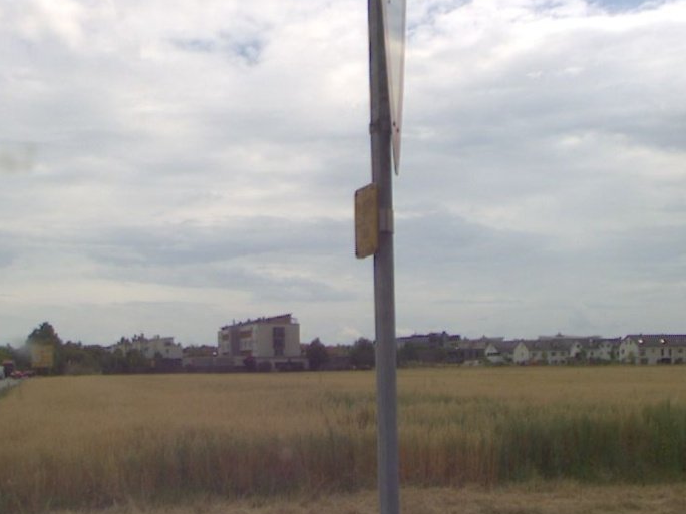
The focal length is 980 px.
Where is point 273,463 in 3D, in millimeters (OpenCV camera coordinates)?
(-910, 2563, 12559)

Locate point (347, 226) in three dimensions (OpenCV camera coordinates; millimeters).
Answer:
(8, -83, 2980)

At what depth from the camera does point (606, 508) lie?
10881 mm

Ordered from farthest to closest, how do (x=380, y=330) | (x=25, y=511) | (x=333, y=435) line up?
(x=333, y=435), (x=25, y=511), (x=380, y=330)

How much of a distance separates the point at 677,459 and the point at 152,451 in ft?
24.7

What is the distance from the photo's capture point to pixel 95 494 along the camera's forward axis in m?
11.6

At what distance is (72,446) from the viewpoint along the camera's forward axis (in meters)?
12.7

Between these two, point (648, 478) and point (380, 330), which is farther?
point (648, 478)

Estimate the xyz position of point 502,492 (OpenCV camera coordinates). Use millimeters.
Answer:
(1976, 2823, 12266)

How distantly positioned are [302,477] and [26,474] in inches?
134

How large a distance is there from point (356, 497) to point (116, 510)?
3.00 meters

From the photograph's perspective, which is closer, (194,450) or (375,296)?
(375,296)

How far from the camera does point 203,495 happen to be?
37.1 feet

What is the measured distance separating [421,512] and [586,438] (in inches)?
171

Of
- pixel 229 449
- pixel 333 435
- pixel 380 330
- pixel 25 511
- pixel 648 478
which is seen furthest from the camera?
pixel 648 478

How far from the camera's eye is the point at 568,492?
12240 millimetres

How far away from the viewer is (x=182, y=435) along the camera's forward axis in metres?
12.8

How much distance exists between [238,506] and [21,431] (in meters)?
6.43

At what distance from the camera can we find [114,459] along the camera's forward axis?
12.2 m

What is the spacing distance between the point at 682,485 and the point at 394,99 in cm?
1159

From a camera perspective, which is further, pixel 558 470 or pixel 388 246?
pixel 558 470

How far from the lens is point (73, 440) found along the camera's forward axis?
1320cm

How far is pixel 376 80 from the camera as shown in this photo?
2.97 meters
